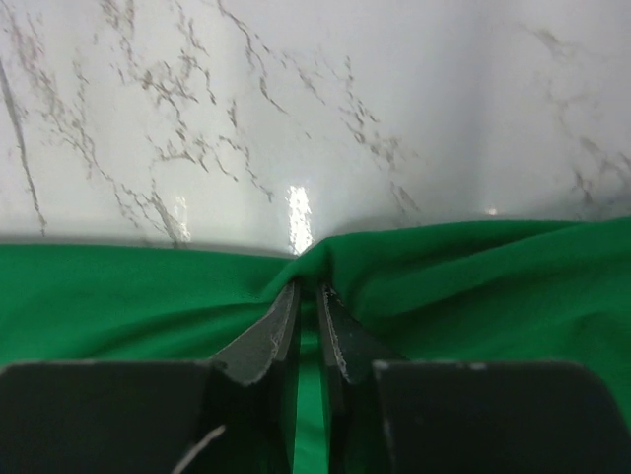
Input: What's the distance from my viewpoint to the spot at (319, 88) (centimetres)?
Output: 13.4cm
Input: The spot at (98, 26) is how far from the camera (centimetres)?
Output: 15.4cm
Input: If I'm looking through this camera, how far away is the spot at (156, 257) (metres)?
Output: 0.170m
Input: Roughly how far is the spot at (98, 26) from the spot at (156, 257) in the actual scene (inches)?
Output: 3.8in
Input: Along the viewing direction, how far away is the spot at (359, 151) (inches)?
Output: 5.3in
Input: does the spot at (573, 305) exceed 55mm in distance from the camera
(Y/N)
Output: Y
